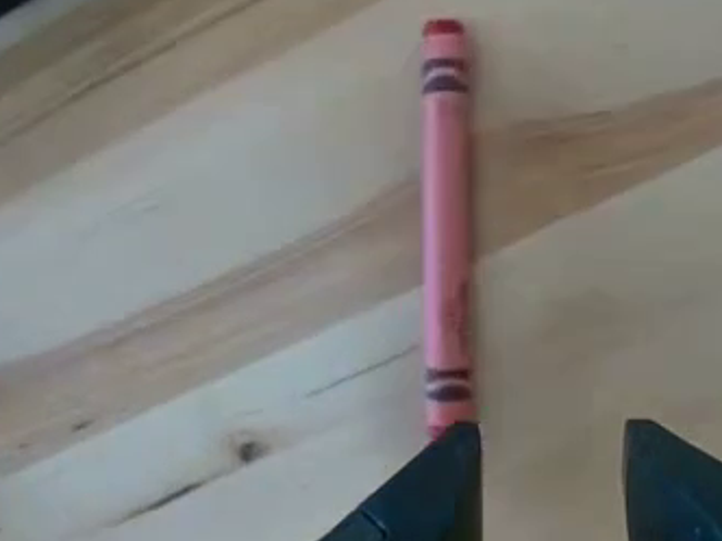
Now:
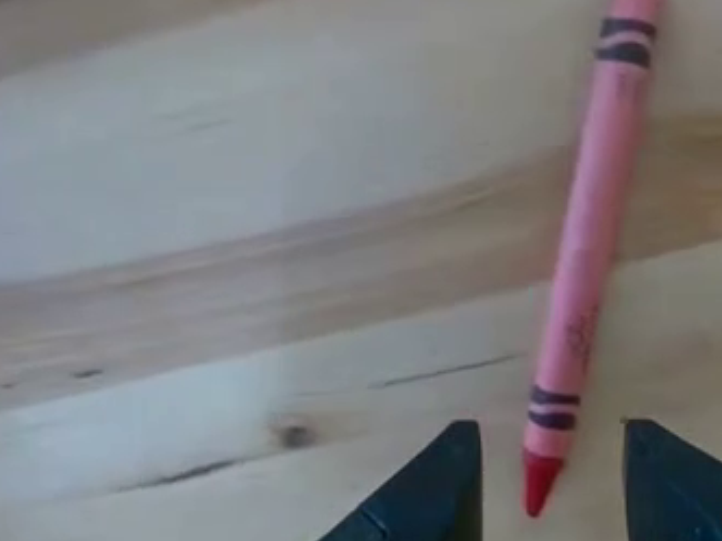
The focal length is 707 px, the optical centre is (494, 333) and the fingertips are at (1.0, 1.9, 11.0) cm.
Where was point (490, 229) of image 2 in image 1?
[372, 247]
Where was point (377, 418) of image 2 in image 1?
[312, 423]
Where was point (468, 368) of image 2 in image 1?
[376, 365]
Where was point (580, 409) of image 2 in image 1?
[470, 381]
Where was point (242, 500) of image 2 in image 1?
[214, 515]
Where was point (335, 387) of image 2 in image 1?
[274, 403]
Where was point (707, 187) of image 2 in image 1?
[540, 178]
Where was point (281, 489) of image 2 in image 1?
[243, 500]
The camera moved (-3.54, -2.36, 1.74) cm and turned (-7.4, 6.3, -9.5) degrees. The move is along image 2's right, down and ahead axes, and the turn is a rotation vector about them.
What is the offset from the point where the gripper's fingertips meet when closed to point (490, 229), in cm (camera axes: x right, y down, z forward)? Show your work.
In image 1: (372, 247)
Lens distortion: small
Corrected for the turn = (372, 247) rotated by (7.4, -6.3, 9.5) degrees = (311, 122)
Disparity in x = 311 - 490 = -179 px
Pixels from centre = 311 - 494 = -183 px
Depth = (focal length · move right - pixels from centre · move ahead) / disparity = (707 · (-3.54) - (-183) · 1.74) / (-179) = (-2502.78 - (-318.42)) / (-179) = -2184.36 / (-179) = 12.2 cm
Right of the camera = (x - centre x) · depth / focal length = (490 - 494) · 12.2 / 707 = -0.1 cm
Down from the camera = (y - centre y) · depth / focal length = (229 - 333) · 12.2 / 707 = -1.8 cm
From the fingertips = (right, down, depth) - fingertips = (-0.1, -1.8, 12.2) - (1.0, 1.9, 11.0) = (-1.1, -3.7, 1.2) cm
Is that point where the fingertips would close? no
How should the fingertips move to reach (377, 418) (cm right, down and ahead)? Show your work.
In image 1: (312, 423)
Lens distortion: small
Corrected for the turn = (312, 423) rotated by (7.4, -6.3, 9.5) degrees = (223, 294)
Disparity in x = 223 - 377 = -154 px
Pixels from centre = 223 - 494 = -271 px
Depth = (focal length · move right - pixels from centre · move ahead) / disparity = (707 · (-3.54) - (-271) · 1.74) / (-154) = (-2502.78 - (-471.54)) / (-154) = -2031.24 / (-154) = 13.2 cm
Right of the camera = (x - centre x) · depth / focal length = (377 - 494) · 13.2 / 707 = -2.2 cm
Down from the camera = (y - centre y) · depth / focal length = (418 - 333) · 13.2 / 707 = 1.6 cm
From the fingertips = (right, down, depth) - fingertips = (-2.2, 1.6, 13.2) - (1.0, 1.9, 11.0) = (-3.2, -0.3, 2.2) cm
Is that point where the fingertips would close? no
